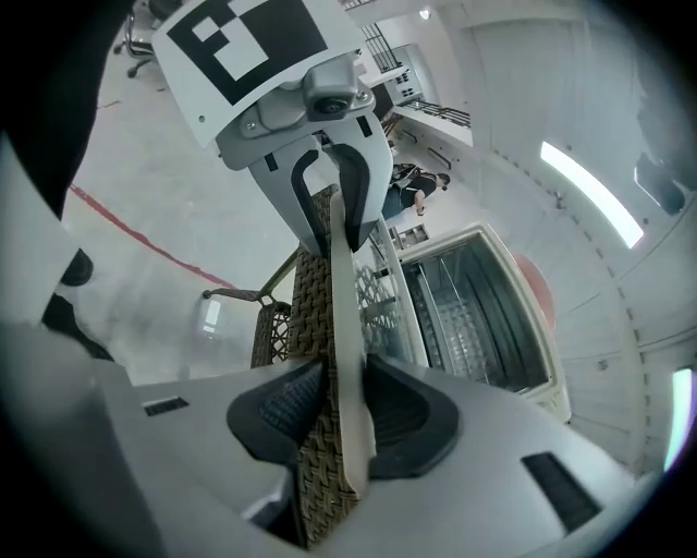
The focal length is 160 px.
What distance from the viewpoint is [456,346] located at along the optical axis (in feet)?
1.386

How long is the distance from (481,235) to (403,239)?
11.206 ft

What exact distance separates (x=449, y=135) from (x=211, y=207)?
432.5 cm

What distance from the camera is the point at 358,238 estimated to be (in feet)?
0.492

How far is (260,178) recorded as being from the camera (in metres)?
0.098

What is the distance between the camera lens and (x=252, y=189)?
97.4 centimetres

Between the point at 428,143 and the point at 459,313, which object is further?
the point at 428,143

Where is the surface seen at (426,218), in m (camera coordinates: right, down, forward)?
(1.795, -1.326, 3.456)

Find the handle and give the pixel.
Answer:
[339,294]

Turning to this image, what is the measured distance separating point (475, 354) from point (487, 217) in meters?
3.759

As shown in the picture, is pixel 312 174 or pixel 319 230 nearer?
pixel 319 230

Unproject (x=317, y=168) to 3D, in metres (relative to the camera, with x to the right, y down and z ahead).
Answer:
(-0.504, -1.753, 2.366)

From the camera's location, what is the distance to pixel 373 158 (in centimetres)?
11.0

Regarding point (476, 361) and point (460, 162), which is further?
point (460, 162)

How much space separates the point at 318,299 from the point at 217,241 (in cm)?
81.4

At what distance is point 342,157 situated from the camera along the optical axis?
0.125m

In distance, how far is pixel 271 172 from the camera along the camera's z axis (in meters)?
0.098

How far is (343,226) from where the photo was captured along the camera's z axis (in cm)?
15.7
